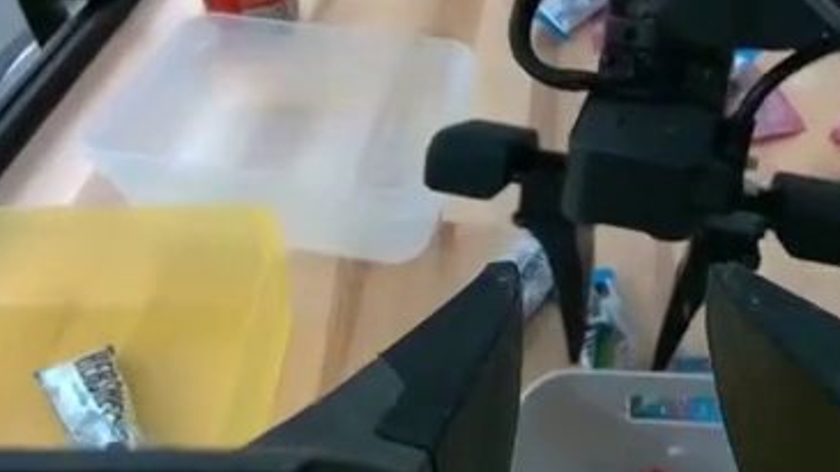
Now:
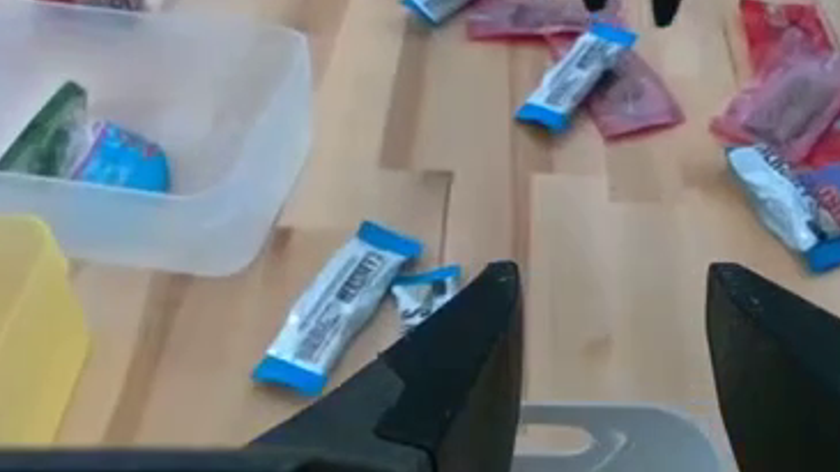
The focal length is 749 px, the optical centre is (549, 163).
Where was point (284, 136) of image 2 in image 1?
hidden
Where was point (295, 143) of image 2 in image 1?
hidden
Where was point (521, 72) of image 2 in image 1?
hidden
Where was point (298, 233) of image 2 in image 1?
[460, 227]
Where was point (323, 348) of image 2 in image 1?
hidden
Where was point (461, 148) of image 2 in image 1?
hidden
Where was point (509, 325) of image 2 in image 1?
on the gripper
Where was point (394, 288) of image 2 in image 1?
hidden
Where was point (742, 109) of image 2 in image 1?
out of view
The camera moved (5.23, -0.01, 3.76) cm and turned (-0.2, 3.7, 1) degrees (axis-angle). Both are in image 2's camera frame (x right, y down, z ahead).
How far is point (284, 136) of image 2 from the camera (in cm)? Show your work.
Same point in image 1: hidden, so can't triangulate
Depth by eye: about 38.0 cm
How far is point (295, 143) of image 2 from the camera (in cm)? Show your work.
Same point in image 1: hidden, so can't triangulate
Depth by eye: about 40.3 cm
